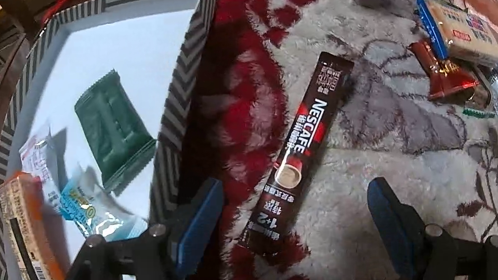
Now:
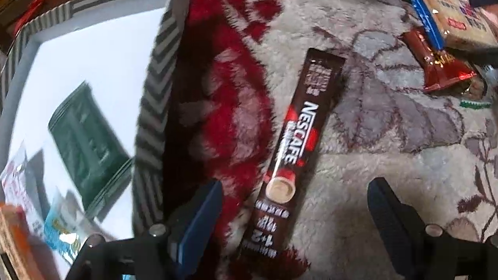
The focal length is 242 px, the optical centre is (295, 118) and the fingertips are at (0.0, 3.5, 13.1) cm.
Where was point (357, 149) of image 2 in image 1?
[361, 145]
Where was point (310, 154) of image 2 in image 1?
[318, 147]
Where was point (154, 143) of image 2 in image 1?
[177, 125]
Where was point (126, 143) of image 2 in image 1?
[149, 126]
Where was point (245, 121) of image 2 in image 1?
[261, 113]
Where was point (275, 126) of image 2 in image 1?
[288, 119]
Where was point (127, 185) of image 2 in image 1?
[148, 163]
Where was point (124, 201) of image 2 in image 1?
[143, 176]
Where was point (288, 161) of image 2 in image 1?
[297, 150]
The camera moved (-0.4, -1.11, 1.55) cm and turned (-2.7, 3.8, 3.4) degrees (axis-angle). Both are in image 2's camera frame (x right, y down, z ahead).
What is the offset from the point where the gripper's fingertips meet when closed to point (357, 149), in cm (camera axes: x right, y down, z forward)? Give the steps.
Match in image 1: (361, 145)
Lens distortion: small
With the camera's turn undone = (361, 145) rotated by (2.7, -3.8, -3.4) degrees = (345, 130)
Shift in y = 130 - 149 = -19 px
Pixels from centre = 130 - 118 = 12 px
Depth = (focal length · move down - pixels from centre · move ahead) / shift = (242 · (-1.11) - 12 · 1.55) / (-19) = (-268.62 - 18.6) / (-19) = -287.22 / (-19) = 15.1 cm
Right of the camera = (x - centre x) · depth / focal length = (357 - 295) · 15.1 / 242 = 3.9 cm
Down from the camera = (y - centre y) · depth / focal length = (149 - 118) · 15.1 / 242 = 1.9 cm
From the fingertips = (right, down, depth) - fingertips = (3.9, 1.9, 15.1) - (0.0, 3.5, 13.1) = (3.9, -1.6, 2.0) cm
Would the fingertips close on that exact spot? no
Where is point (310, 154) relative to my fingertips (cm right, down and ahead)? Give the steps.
Match in image 1: (318, 147)
Lens distortion: small
With the camera's turn undone = (318, 147) rotated by (2.7, -3.8, -3.4) degrees = (303, 134)
Shift in y = 134 - 154 = -20 px
Pixels from centre = 134 - 118 = 16 px
Depth = (focal length · move down - pixels from centre · move ahead) / shift = (242 · (-1.11) - 16 · 1.55) / (-20) = (-268.62 - 24.8) / (-20) = -293.42 / (-20) = 14.7 cm
Right of the camera = (x - centre x) · depth / focal length = (310 - 295) · 14.7 / 242 = 0.9 cm
Down from the camera = (y - centre y) · depth / focal length = (154 - 118) · 14.7 / 242 = 2.2 cm
From the fingertips = (right, down, depth) - fingertips = (0.9, 2.2, 14.7) - (0.0, 3.5, 13.1) = (0.9, -1.3, 1.6) cm
Would the fingertips close on that exact spot? no
